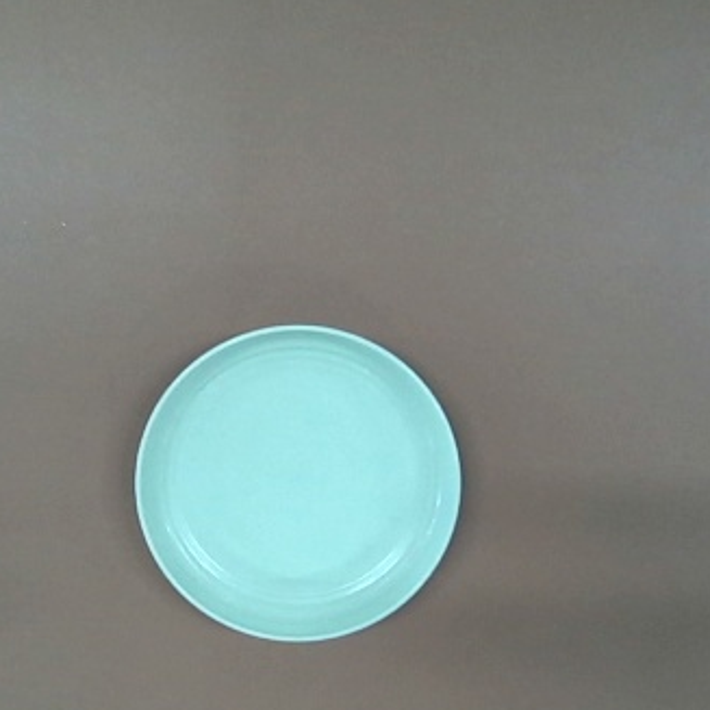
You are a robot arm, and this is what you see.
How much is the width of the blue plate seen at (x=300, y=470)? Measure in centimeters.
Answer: Approximately 19.8 cm.
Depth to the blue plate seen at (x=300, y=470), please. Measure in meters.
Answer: 0.530 m or so.
